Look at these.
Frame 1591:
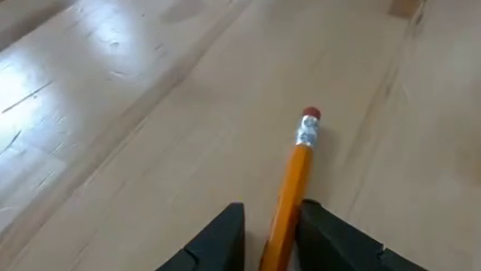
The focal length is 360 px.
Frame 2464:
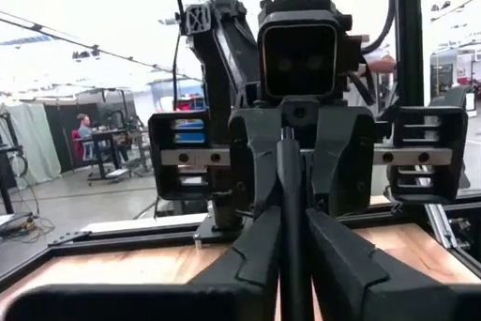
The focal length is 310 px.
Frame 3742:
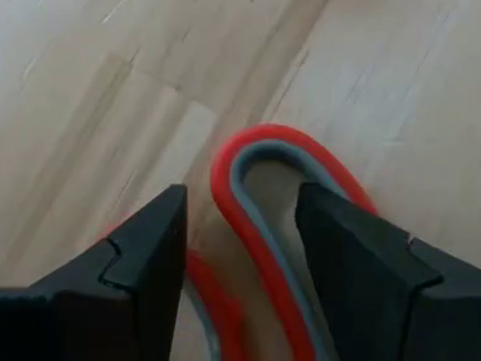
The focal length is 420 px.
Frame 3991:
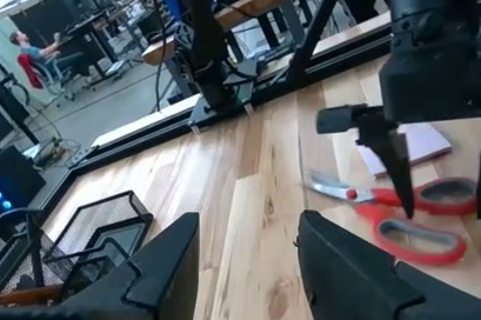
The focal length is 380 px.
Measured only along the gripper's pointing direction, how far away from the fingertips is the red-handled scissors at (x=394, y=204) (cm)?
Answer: Close to 22.4 centimeters.
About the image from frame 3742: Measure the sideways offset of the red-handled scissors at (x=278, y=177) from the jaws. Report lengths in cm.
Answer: 0.7 centimeters to the right, more or less.
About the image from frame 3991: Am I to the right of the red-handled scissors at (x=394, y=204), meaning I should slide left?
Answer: no
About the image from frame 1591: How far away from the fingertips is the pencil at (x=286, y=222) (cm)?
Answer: It measures 1.0 centimeters.
